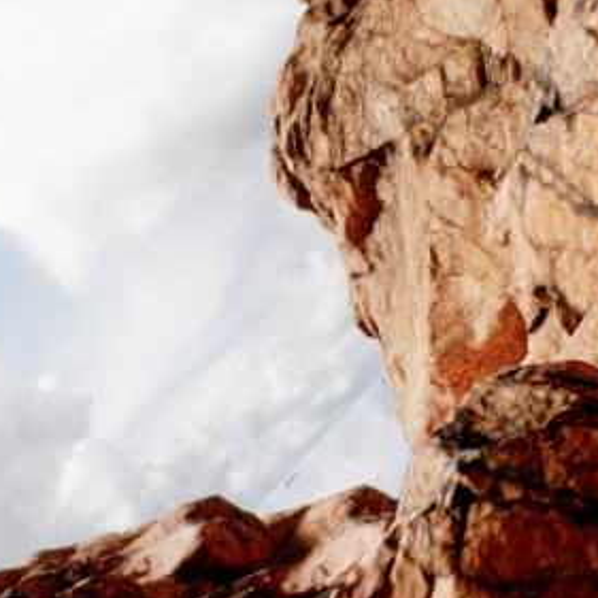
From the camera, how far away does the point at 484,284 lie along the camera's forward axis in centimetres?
2683

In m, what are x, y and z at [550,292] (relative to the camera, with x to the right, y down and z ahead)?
(7.30, -0.17, 18.72)

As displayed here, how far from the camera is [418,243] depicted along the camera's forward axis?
99.2 feet

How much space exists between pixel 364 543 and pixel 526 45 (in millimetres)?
30720

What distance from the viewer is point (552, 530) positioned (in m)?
7.67

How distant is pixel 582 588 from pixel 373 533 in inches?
1476

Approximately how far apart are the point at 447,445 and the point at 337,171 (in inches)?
1089

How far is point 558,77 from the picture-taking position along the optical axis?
17.9m

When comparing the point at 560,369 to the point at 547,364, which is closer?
the point at 560,369

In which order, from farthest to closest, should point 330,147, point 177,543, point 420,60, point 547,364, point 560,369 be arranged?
point 177,543 > point 330,147 > point 420,60 > point 547,364 > point 560,369

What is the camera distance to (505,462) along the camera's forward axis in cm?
847

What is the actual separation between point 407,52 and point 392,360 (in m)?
14.7

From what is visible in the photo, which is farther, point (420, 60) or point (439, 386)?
point (420, 60)

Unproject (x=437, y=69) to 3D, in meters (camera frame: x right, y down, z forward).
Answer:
(6.25, -9.90, 29.85)

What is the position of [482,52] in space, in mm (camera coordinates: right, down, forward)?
(7849, -10234, 28421)

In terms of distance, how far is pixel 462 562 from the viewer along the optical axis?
25.7 feet

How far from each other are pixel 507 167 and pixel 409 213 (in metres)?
5.75

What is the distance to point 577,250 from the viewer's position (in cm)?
1740

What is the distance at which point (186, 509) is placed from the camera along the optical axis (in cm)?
5833

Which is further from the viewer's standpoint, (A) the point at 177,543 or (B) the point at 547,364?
(A) the point at 177,543

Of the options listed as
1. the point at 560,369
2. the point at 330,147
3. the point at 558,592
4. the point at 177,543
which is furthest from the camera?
the point at 177,543

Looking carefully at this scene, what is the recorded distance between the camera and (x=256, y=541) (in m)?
54.6

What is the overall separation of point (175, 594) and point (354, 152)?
31.3 m
